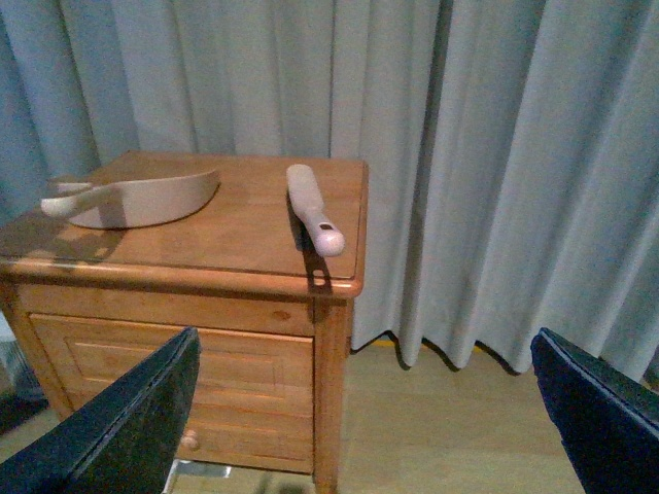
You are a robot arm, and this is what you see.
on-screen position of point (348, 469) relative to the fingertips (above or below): below
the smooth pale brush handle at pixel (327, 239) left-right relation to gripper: left
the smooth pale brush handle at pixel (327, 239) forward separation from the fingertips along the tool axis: 22.0 cm
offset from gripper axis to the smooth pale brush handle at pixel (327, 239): left: 1.0 cm; down: 9.0 cm
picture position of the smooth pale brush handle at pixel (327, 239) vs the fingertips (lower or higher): higher
